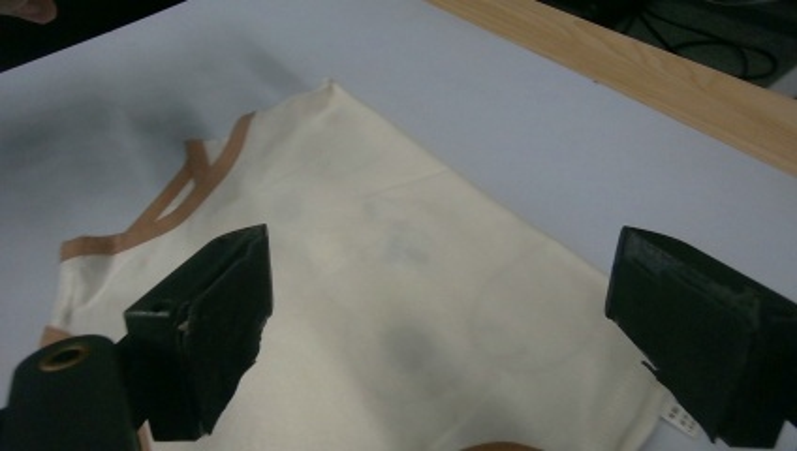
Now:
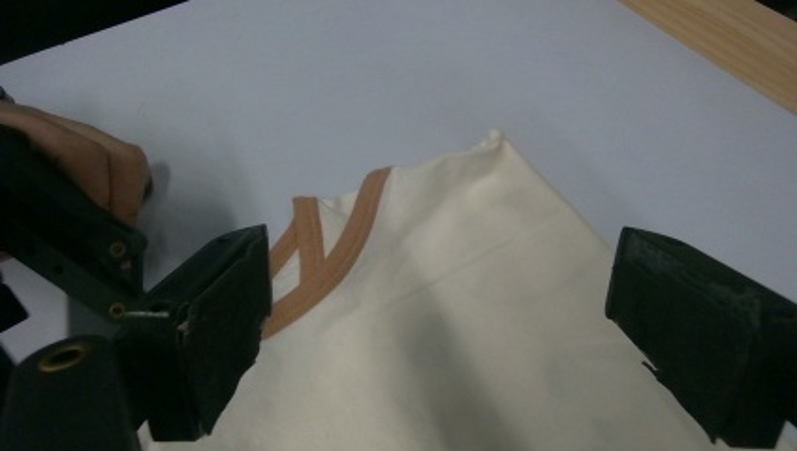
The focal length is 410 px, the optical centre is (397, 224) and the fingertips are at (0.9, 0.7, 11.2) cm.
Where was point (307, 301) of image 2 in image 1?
[185, 215]
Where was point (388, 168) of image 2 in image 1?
[252, 113]
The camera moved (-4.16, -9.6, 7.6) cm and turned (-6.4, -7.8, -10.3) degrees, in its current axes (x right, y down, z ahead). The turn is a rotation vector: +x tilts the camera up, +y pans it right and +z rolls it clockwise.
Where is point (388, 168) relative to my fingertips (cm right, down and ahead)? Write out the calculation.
Match in image 1: (252, 113)
Lens distortion: small
Corrected for the turn = (252, 113) rotated by (6.4, 7.8, 10.3) degrees = (334, 47)
Parallax in y = 47 − 168 = -121 px
Pixels from centre = 47 − 224 = -177 px
Depth = (focal length × move down − pixels from centre × move ahead) / parallax = (410 × (-9.6) − (-177) × 7.6) / (-121) = (-3936 − (-1345.2)) / (-121) = -2590.8 / (-121) = 21.4 cm
Right of the camera = (x − centre x) × depth / focal length = (388 − 397) × 21.4 / 410 = -0.5 cm
Down from the camera = (y − centre y) × depth / focal length = (168 − 224) × 21.4 / 410 = -2.9 cm
Offset = (right, down, depth) − fingertips = (-0.5, -2.9, 21.4) − (0.9, 0.7, 11.2) = (-1.4, -3.6, 10.2) cm
Between the fingers? no
